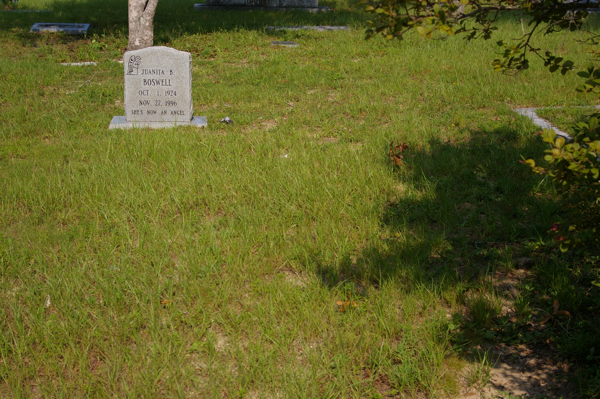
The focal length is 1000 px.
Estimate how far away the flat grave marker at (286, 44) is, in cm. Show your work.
Edges: (271, 43), (298, 44)
True size parallel to the image plane ≈ 31.8 cm
Size in the image = sqrt((298 - 271)^2 + (44 - 43)^2) = 27 px
Depth = focal length * true size / size in the image = 1000 * 31.8 / 27 = 1177.8 cm
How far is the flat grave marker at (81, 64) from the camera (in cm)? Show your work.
Edges: (60, 64), (97, 63)
True size parallel to the image plane ≈ 37.1 cm
Size in the image = sqrt((97 - 60)^2 + (64 - 63)^2) = 37 px
Depth = focal length * true size / size in the image = 1000 * 37.1 / 37 = 1002.7 cm
